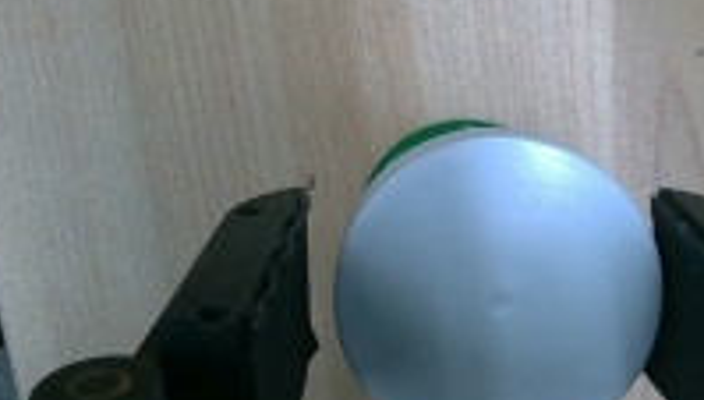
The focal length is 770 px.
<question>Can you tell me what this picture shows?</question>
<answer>A robot gripper's two black fingers are on either side of a round silver-grey lid with a bit of green showing behind it, above a light wood-grain surface.</answer>
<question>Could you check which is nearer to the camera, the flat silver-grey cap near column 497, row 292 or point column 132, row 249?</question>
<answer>The flat silver-grey cap near column 497, row 292</answer>
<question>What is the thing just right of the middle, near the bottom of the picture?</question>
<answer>A round, silver-grey cap or lid</answer>
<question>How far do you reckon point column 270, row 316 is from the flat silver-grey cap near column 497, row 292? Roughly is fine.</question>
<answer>25 mm</answer>
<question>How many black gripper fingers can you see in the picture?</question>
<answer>There are two black gripper fingers, one on each side.</answer>
